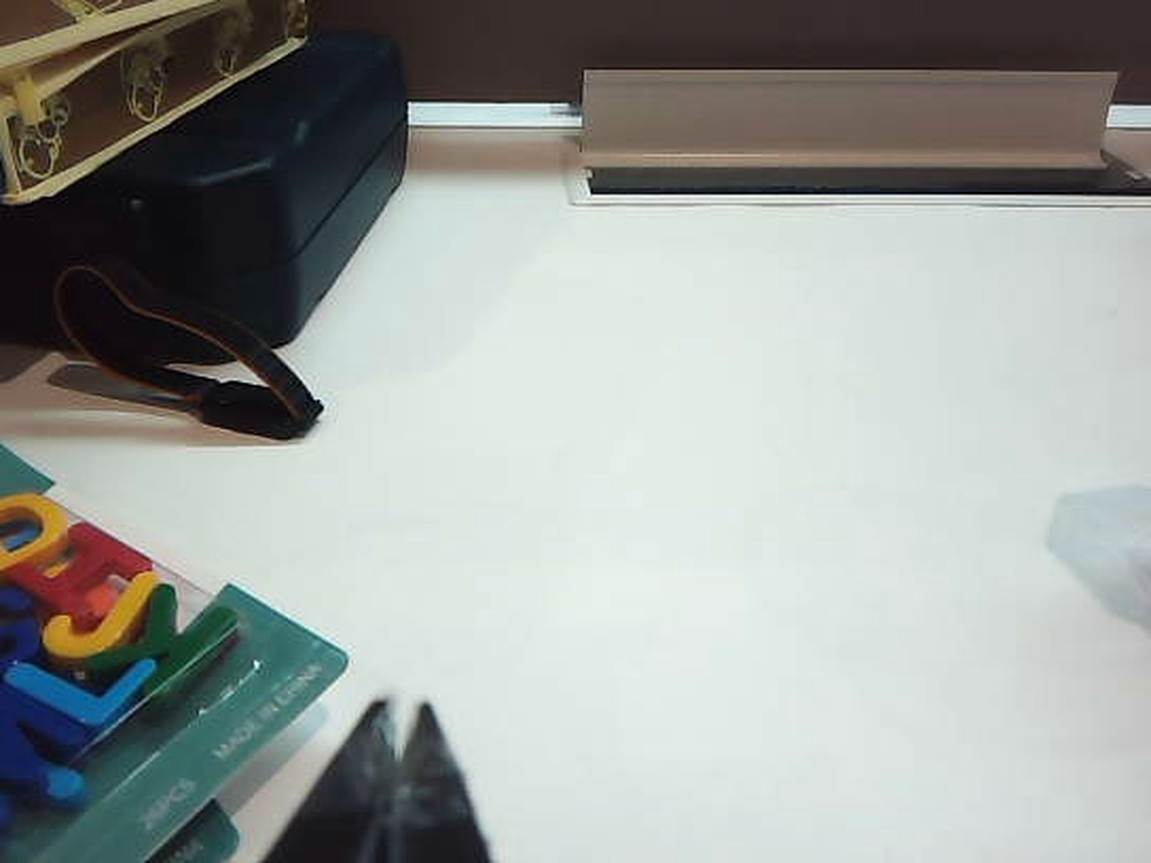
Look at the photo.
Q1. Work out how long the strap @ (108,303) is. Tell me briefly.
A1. The length of the strap @ (108,303) is about 12.0 centimeters.

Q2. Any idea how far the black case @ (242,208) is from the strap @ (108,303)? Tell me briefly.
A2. Between the black case @ (242,208) and the strap @ (108,303), the distance is 6.9 centimeters.

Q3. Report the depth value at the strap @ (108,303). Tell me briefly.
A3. The strap @ (108,303) appears at a camera distance of 40.7 centimeters.

